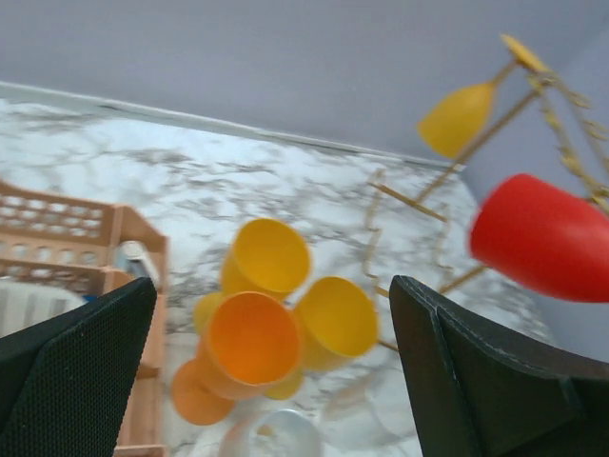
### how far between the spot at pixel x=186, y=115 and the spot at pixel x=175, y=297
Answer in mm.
341

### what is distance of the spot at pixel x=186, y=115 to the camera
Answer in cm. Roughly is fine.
70

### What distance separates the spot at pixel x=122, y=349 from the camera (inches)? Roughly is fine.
5

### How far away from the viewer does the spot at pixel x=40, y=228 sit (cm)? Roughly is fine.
45

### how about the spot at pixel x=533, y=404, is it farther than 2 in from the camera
Yes

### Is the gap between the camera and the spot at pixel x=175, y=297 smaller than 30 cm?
No

